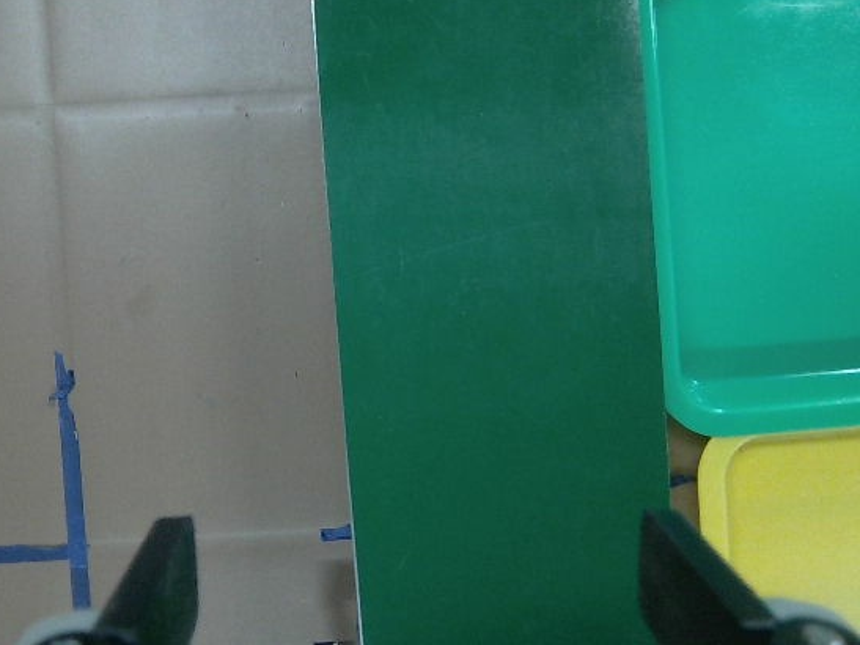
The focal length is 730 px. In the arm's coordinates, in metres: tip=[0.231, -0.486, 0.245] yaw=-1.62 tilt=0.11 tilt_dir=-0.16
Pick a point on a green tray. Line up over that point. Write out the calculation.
Green tray: at (750, 7)
Going straight down, the gripper lands at: (383, 401)
Offset right in the image ~ 0.208 m
Offset up in the image ~ 0.203 m
Image right, in the arm's axes = (cos(yaw), sin(yaw)) = (cos(-1.62), sin(-1.62)) = (-0.049, -0.999)
Image up, in the arm's axes = (-sin(yaw), cos(yaw)) = (0.999, -0.049)
Move = offset right * image right + offset up * image up = 0.208 * (-0.049, -0.999) + 0.203 * (0.999, -0.049) = (0.193, -0.218) m
Target = tip + move = (0.231, -0.486) + (0.193, -0.218) = (0.424, -0.704) m
Length of the move = sqrt(0.193**2 + (-0.218)**2) = 0.291 m
Already lined up (within 0.02 m)? 0.291 >= 0.02, so no
